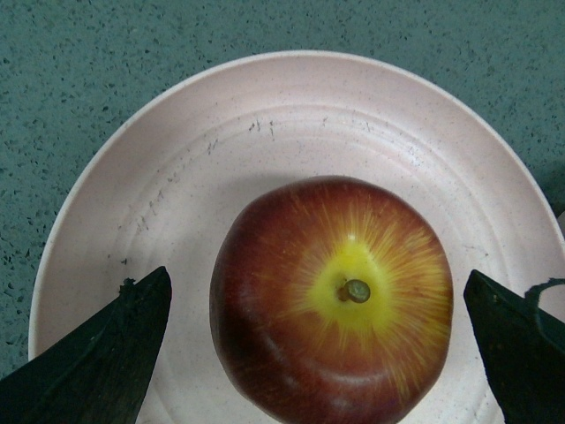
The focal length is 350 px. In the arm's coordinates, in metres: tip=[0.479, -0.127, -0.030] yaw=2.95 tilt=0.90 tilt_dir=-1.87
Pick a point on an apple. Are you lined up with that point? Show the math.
Apple: pixel (332, 289)
Spot straight below the gripper: (317, 281)
Error right in the picture ≈ 0.001 m
Error up in the picture ≈ -0.004 m
Picture right, in the arm's axes = (cos(yaw), sin(yaw)) = (cos(2.95), sin(2.95)) = (-0.982, 0.190)
Picture up, in the arm's axes = (-sin(yaw), cos(yaw)) = (-0.190, -0.982)
Move = error right * picture right + error up * picture up = 0.001 * (-0.982, 0.190) + (-0.004) * (-0.190, -0.982) = (0.000, 0.004) m
New position = tip + move = (0.479, -0.127) + (0.000, 0.004) = (0.479, -0.123) m
Length of the move = sqrt(0.000^2 + 0.004^2) = 0.004 m
Lined up (within 0.02 m)? 0.004 < 0.02, so yes
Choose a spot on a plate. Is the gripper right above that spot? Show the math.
Plate: pixel (261, 123)
Spot straight below the gripper: (317, 281)
Error right in the picture ≈ -0.015 m
Error up in the picture ≈ 0.082 m
Picture right, in the arm's axes = (cos(yaw), sin(yaw)) = (cos(2.95), sin(2.95)) = (-0.982, 0.190)
Picture up, in the arm's axes = (-sin(yaw), cos(yaw)) = (-0.190, -0.982)
Move = error right * picture right + error up * picture up = -0.015 * (-0.982, 0.190) + 0.082 * (-0.190, -0.982) = (-0.001, -0.083) m
New position = tip + move = (0.479, -0.127) + (-0.001, -0.083) = (0.478, -0.210) m
Length of the move = sqrt((-0.001)^2 + (-0.083)^2) = 0.083 m
Lined up (within 0.02 m)? 0.083 >= 0.02, so no
